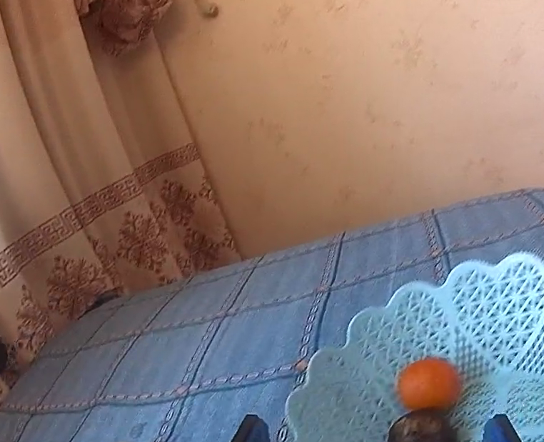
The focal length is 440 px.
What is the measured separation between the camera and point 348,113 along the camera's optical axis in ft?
3.679

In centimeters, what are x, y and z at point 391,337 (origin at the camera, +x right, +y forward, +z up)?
(8.0, 28.0, -7.8)

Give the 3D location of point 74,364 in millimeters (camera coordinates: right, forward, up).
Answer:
(-282, 542, -178)

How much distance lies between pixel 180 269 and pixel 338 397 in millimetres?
766

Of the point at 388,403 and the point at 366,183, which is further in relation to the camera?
the point at 366,183

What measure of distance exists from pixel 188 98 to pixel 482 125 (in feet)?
2.644

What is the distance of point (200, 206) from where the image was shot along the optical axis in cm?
126.2

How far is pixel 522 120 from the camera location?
97.5cm

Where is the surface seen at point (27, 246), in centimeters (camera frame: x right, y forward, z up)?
(-47.7, 75.7, -2.3)

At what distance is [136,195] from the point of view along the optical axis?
36.25 inches

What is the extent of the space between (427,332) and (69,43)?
0.911 meters

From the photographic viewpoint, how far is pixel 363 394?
0.257m

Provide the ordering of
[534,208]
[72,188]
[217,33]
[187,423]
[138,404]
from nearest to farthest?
[187,423]
[138,404]
[534,208]
[72,188]
[217,33]

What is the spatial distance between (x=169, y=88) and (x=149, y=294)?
69.0 cm

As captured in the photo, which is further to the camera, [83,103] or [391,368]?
[83,103]

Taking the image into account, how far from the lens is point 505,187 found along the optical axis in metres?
1.047

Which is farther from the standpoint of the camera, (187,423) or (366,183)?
(366,183)

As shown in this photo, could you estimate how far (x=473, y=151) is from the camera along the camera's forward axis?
1048mm

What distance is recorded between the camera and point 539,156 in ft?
3.240

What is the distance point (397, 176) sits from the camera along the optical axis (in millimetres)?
1138

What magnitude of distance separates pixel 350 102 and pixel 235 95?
31.6cm

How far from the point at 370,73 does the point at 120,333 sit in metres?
0.854

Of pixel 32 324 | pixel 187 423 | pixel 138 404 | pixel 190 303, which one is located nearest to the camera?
pixel 187 423
